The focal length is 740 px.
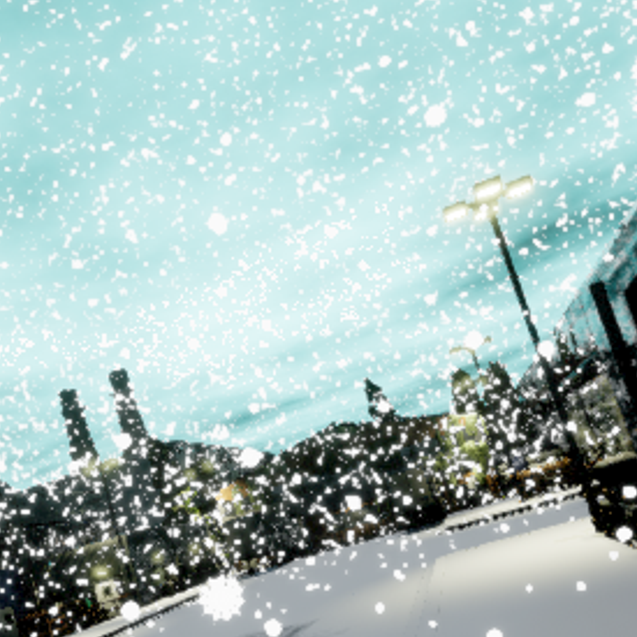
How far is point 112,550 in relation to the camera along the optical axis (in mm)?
46115

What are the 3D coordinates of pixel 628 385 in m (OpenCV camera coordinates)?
(4.91, 1.23, 12.78)

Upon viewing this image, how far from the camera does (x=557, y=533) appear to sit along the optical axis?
22.5 metres

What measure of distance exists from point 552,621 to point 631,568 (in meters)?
3.45

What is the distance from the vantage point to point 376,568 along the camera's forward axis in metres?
30.2

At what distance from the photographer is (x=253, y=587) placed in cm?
3914

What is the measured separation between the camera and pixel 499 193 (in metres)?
22.9

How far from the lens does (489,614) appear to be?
12.6m

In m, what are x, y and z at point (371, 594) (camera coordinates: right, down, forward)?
(1.58, 8.55, 22.03)

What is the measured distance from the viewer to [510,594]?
14148 millimetres

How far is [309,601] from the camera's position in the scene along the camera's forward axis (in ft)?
81.1

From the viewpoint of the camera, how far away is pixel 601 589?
12380 mm

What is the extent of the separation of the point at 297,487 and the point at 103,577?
23.2m

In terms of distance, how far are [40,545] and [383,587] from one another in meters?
36.2

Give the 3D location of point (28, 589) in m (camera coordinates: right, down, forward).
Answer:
(-19.37, 18.12, 45.10)
